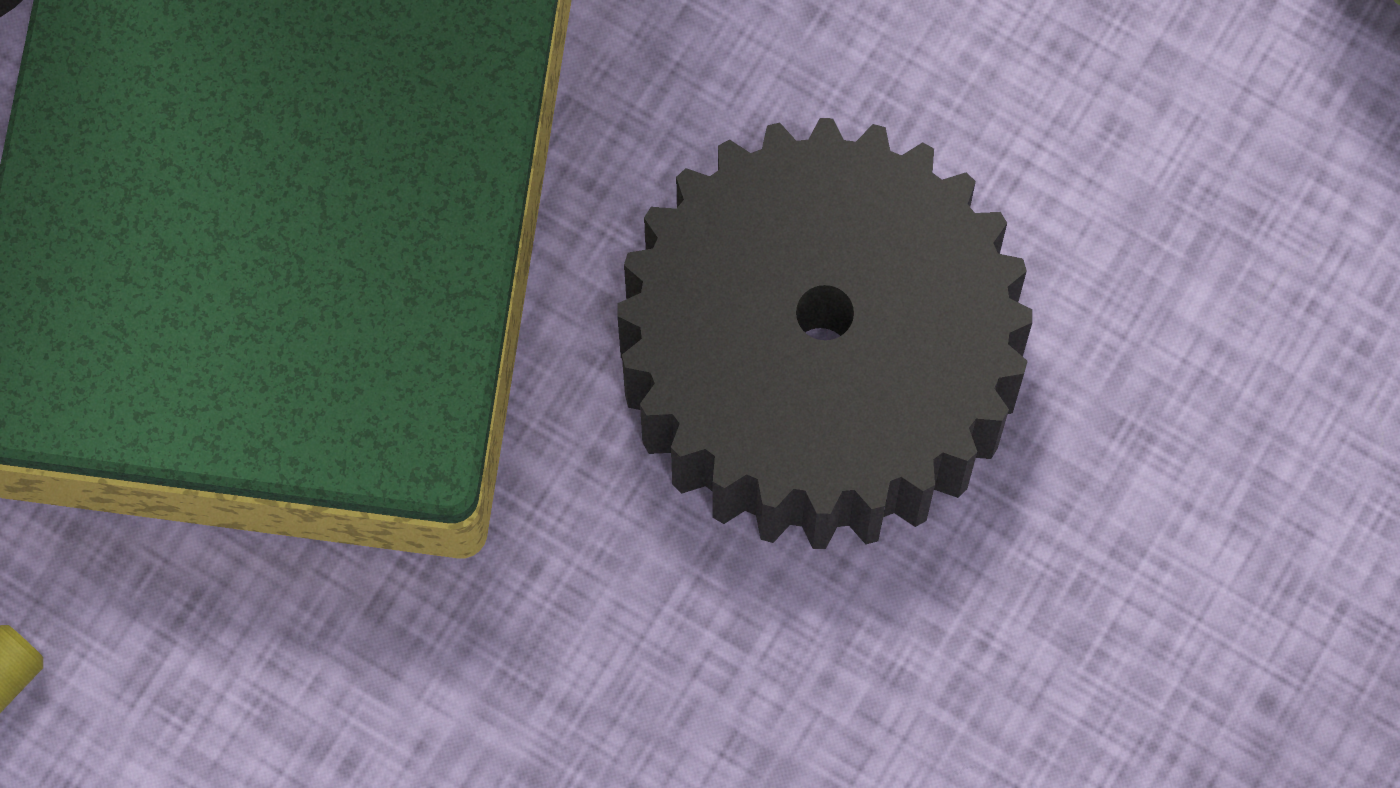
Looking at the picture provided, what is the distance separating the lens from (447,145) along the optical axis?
467mm

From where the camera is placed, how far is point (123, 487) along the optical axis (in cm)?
46.3

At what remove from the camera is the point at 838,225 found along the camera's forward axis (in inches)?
18.54

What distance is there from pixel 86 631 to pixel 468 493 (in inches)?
2.32

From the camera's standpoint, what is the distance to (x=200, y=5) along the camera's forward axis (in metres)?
0.472

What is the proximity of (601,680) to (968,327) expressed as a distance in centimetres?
6.7

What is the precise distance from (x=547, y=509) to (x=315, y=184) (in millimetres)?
53

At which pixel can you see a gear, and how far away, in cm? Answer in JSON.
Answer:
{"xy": [850, 277], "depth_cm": 46.9}

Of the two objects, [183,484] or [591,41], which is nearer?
[183,484]

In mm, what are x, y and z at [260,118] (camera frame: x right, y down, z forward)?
(-57, -36, 468)

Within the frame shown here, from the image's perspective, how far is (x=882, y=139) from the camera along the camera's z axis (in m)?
0.474

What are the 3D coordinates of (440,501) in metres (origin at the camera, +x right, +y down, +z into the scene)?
(-0.033, 0.014, 0.453)

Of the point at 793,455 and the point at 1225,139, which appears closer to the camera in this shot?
the point at 793,455

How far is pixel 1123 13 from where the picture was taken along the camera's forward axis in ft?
1.638

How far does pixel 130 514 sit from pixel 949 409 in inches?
4.29

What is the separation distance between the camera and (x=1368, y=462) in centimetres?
48.1

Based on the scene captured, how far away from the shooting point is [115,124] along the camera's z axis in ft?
1.534
